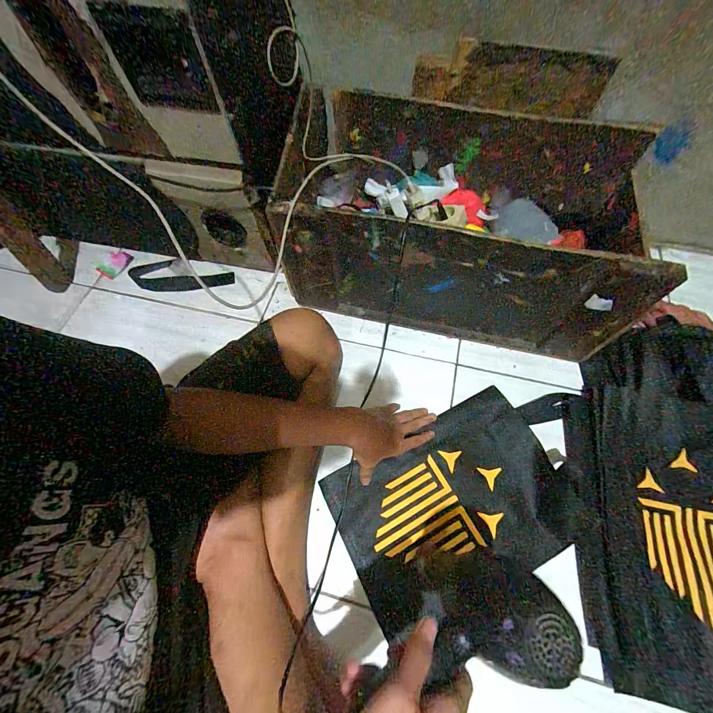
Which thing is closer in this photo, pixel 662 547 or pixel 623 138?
pixel 662 547

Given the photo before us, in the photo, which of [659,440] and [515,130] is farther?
[515,130]

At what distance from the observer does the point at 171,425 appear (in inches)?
14.70

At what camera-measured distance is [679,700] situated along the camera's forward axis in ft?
1.298

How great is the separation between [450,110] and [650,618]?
0.840 meters

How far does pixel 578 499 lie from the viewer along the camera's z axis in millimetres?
487

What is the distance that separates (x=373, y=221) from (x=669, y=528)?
0.619 meters

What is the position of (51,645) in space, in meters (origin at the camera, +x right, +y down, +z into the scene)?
(-0.226, 0.215, 0.235)

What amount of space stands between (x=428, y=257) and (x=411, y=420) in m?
0.263

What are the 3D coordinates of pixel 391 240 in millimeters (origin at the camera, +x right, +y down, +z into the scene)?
(53, -176, 479)

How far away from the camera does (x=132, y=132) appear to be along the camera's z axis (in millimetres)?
501

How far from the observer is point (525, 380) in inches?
22.92

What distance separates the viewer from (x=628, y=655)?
0.413m

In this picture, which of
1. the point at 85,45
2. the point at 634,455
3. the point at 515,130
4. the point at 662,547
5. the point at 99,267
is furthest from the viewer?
the point at 99,267

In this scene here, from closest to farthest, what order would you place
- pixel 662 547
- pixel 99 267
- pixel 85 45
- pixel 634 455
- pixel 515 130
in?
pixel 85 45 < pixel 662 547 < pixel 634 455 < pixel 515 130 < pixel 99 267

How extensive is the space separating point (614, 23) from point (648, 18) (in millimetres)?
40

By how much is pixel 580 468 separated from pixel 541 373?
0.166m

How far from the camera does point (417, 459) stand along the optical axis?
20.72 inches

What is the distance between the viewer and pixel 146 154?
0.532 metres

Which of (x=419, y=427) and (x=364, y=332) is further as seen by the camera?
(x=364, y=332)

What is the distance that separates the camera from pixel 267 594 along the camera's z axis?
379mm

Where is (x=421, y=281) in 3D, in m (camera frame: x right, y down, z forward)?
(0.112, -0.130, 0.546)

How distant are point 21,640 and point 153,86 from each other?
60.9 cm
